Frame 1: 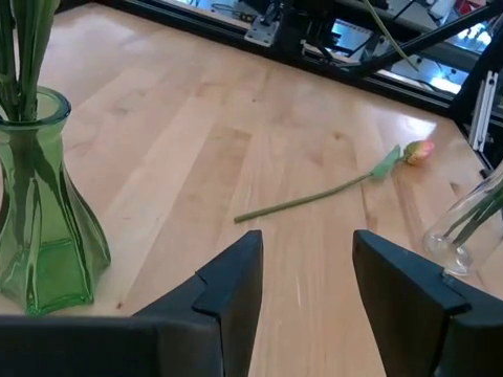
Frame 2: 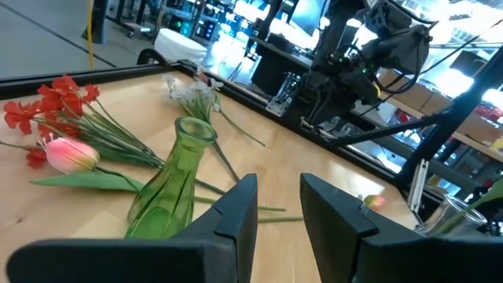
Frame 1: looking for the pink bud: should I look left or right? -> right
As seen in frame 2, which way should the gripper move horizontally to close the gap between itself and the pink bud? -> left
